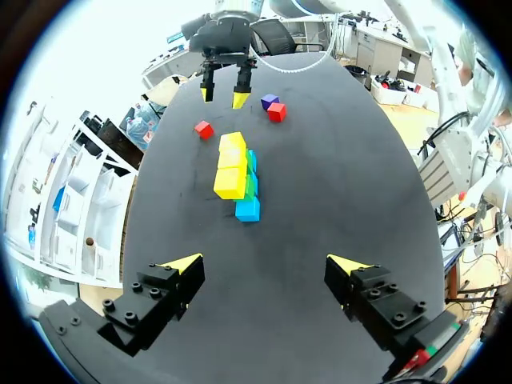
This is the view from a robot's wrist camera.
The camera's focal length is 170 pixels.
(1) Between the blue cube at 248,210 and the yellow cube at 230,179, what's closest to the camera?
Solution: The yellow cube
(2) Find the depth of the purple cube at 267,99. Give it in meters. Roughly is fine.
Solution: Around 0.34 m
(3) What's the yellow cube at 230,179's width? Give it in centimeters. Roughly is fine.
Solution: Around 4 cm
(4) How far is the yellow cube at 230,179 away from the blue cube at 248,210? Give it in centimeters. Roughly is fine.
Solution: Around 6 cm
